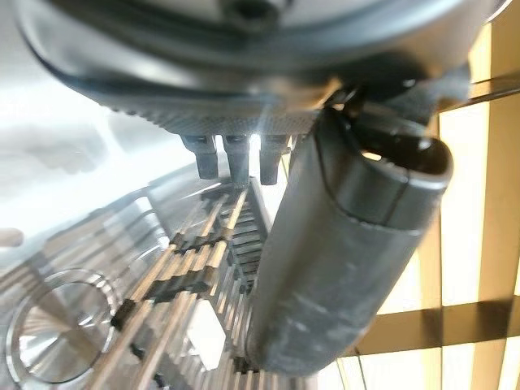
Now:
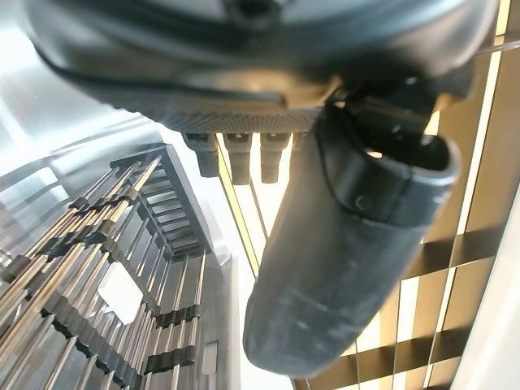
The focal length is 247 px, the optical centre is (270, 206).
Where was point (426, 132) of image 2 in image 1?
on the gripper
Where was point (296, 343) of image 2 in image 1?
on the gripper
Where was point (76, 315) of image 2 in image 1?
[169, 362]
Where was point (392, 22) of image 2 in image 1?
on the gripper
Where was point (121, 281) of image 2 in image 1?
[206, 321]
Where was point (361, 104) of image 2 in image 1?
on the gripper
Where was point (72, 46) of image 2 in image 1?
on the gripper
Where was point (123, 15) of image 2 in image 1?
on the gripper
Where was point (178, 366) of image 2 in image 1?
out of view
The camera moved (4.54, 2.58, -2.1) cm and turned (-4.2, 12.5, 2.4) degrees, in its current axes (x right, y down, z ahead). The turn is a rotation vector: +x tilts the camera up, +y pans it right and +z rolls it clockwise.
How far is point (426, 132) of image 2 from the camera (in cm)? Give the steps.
Same point in image 1: it moves with the camera, so can't triangulate
Estimated depth ≈ 5.3 cm
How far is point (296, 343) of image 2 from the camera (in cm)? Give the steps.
Same point in image 1: it moves with the camera, so can't triangulate
Estimated depth ≈ 6.5 cm
